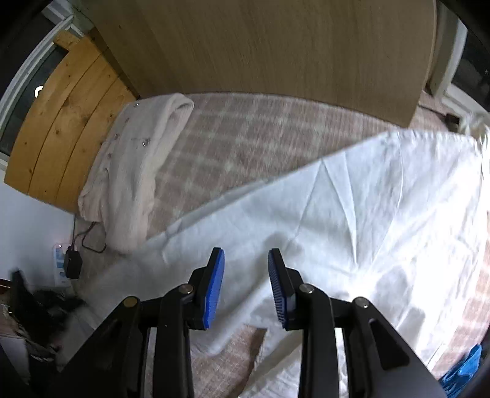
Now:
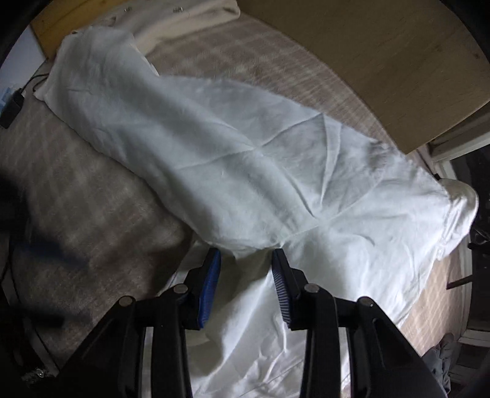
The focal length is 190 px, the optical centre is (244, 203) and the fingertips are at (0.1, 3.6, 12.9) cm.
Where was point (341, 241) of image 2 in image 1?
[384, 278]
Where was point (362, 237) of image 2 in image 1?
[400, 263]
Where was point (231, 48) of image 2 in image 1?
[209, 146]
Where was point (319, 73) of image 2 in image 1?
[289, 114]
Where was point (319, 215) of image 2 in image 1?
[358, 273]
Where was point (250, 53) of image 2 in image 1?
[226, 141]
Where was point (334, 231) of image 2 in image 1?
[376, 274]
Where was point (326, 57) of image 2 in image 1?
[285, 90]
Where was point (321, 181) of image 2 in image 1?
[349, 242]
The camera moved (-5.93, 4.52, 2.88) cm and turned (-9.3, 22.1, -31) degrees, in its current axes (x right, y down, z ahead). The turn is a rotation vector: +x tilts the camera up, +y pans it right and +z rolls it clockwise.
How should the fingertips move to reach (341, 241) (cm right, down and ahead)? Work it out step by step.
Same point in image 1: (384, 278)
Lens distortion: large, but it mostly cancels out here
Corrected for the turn = (384, 278) rotated by (9.3, -22.1, 31) degrees = (253, 269)
Parallax in x = 253 - 341 = -88 px
Pixels from centre = 253 - 244 = 9 px
Depth = (focal length · move right - pixels from centre · move ahead) / parallax = (190 · (-5.93) - 9 · 2.88) / (-88) = (-1126.7 - 25.92) / (-88) = -1152.62 / (-88) = 13.1 cm
Right of the camera ≈ 7.5 cm
Down from the camera ≈ 2.9 cm
From the fingertips = (right, down, depth) - fingertips = (7.5, 2.9, 13.1) - (0.1, 3.6, 12.9) = (7.4, -0.7, 0.2) cm
Between the fingers? no
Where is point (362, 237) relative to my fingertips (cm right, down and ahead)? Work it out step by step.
Same point in image 1: (400, 263)
Lens distortion: too large to triangulate
Depth by eye ≈ 14.3 cm
Right of the camera ≈ 10.5 cm
Down from the camera ≈ 3.0 cm
From the fingertips = (right, down, depth) - fingertips = (10.5, 3.0, 14.3) - (0.1, 3.6, 12.9) = (10.4, -0.6, 1.4) cm
Between the fingers? no
